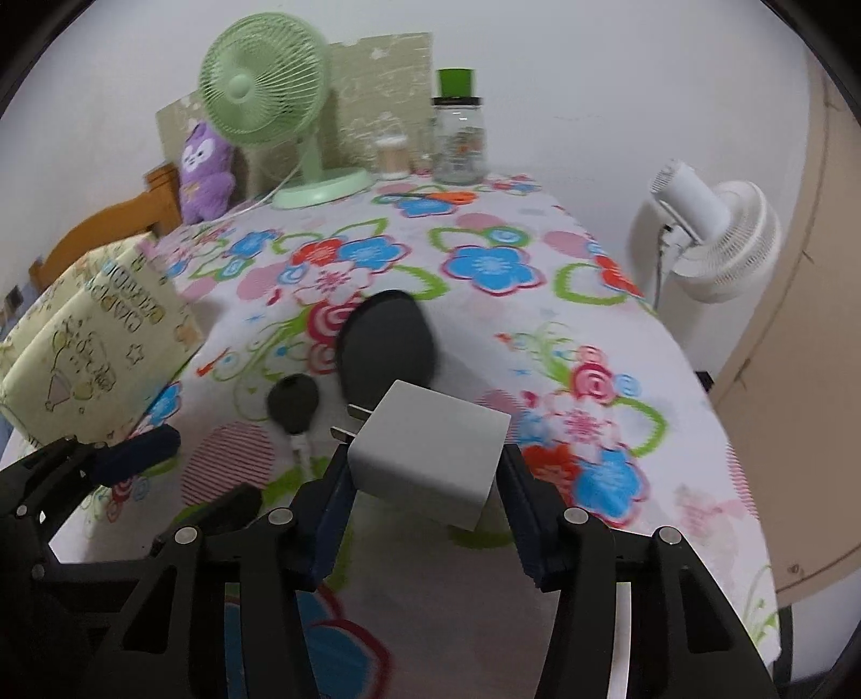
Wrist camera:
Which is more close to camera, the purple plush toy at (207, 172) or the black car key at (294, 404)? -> the black car key
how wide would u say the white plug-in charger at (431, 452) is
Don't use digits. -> two inches
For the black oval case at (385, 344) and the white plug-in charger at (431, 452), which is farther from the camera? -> the black oval case
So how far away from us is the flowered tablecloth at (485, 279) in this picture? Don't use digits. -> ten inches
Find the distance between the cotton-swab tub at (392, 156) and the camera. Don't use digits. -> eighteen inches
